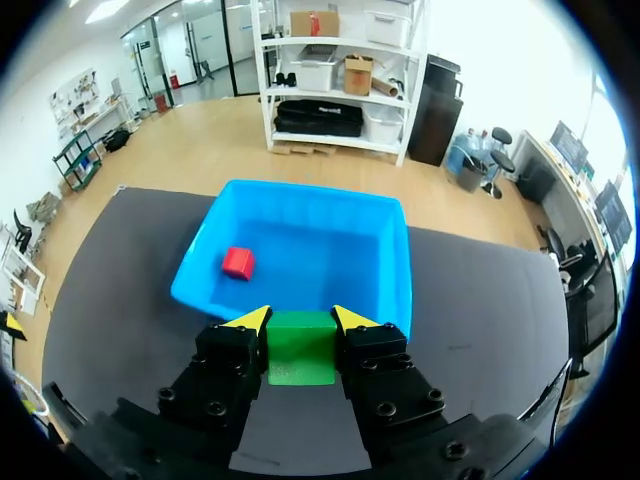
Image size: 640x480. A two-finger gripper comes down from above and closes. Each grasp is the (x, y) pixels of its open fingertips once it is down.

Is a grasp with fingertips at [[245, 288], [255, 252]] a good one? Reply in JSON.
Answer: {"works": true}

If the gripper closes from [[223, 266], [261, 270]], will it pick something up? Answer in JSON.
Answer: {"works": false, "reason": "blocked"}

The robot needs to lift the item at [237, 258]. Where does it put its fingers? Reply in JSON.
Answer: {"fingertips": [[237, 296], [244, 243]]}

